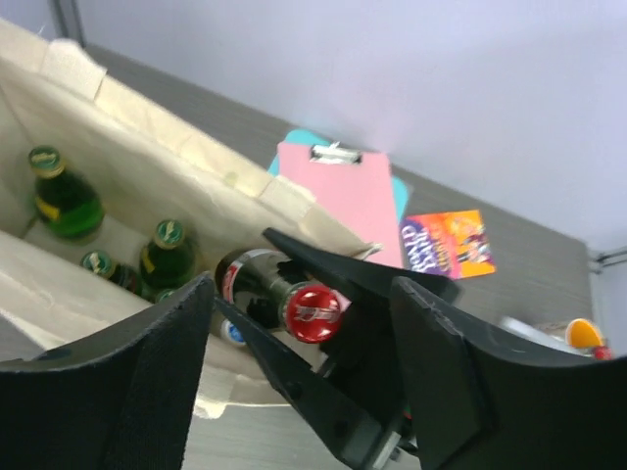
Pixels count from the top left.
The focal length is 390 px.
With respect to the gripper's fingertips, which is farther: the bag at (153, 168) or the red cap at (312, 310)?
the bag
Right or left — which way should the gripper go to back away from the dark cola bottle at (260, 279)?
right
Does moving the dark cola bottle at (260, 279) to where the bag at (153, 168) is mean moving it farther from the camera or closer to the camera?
farther
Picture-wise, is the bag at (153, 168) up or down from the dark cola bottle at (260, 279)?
up
